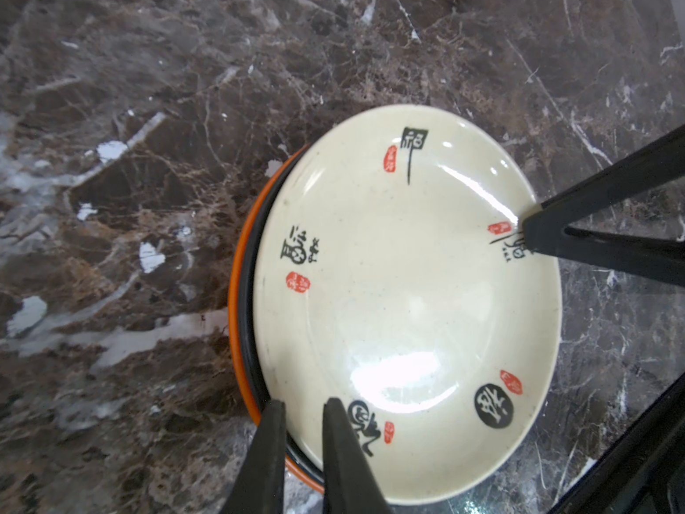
> what's the in-plane offset to the orange plate at (293, 467) from the tool tip's line
left 2 mm; down 22 mm
